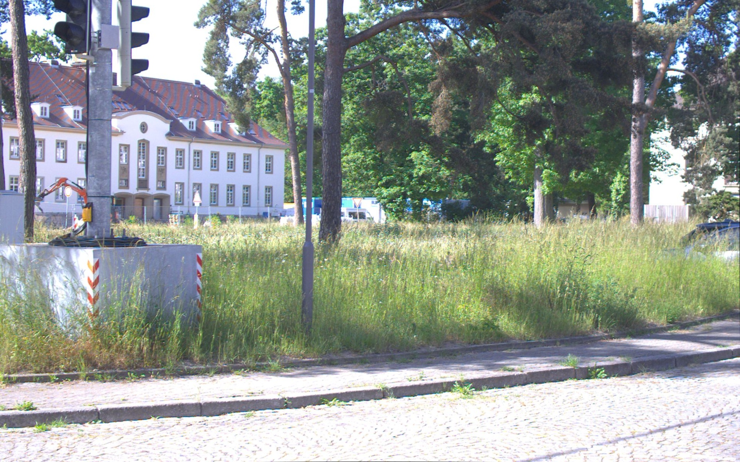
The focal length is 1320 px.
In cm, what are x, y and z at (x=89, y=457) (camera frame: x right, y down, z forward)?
(-171, 142, 814)

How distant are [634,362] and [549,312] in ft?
6.02

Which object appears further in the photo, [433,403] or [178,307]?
[178,307]

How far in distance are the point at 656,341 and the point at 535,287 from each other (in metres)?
1.54

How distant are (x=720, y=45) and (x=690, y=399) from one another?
214ft

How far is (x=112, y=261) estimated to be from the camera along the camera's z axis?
1175 centimetres

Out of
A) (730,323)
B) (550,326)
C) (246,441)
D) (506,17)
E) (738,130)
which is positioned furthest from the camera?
(738,130)

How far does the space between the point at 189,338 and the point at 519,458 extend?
4.57 meters

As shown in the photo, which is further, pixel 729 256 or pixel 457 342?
pixel 729 256

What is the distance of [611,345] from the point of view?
15.1 m

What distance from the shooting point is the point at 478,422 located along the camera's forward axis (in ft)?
32.2

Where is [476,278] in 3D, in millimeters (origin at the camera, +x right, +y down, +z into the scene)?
(1327, 624, 16025)

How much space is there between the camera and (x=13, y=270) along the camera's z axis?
11608 mm

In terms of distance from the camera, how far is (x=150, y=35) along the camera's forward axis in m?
12.7

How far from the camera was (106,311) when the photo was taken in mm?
11637

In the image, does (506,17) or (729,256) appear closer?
(729,256)

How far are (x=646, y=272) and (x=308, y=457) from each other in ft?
31.0

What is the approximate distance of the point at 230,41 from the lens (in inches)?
2992

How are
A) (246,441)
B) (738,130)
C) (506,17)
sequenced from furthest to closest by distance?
(738,130) → (506,17) → (246,441)

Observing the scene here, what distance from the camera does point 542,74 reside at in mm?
27461

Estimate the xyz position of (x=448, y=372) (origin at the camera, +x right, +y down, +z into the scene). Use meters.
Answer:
(0.76, 1.37, 12.41)

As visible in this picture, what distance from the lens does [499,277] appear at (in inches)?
619

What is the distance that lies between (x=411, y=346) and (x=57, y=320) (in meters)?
3.70
